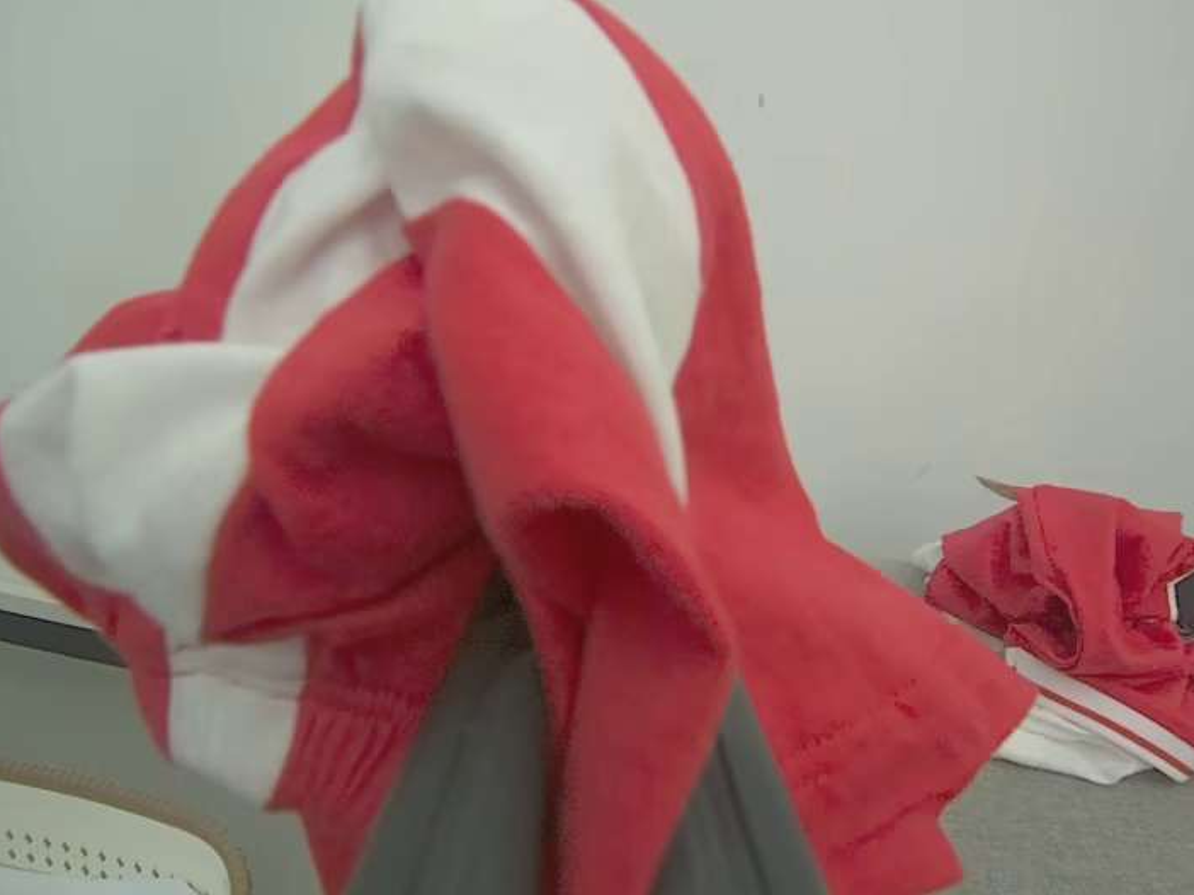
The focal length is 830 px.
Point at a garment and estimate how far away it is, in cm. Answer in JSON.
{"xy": [1133, 609], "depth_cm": 37.1}
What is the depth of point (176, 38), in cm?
57.7
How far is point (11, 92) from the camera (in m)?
0.603
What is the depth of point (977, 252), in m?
0.574
